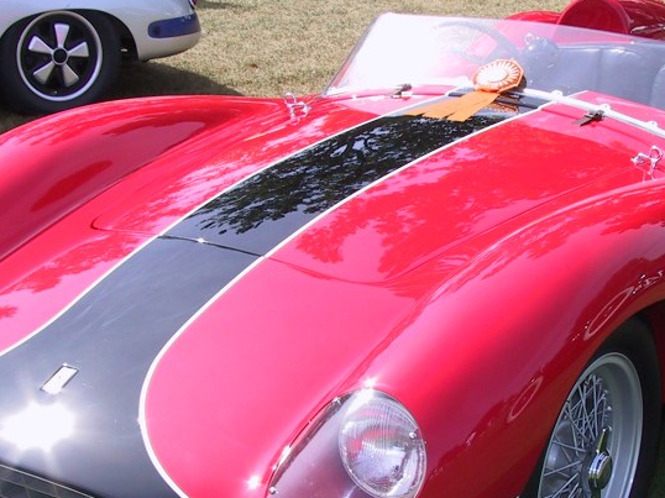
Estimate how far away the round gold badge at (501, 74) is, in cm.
391.8
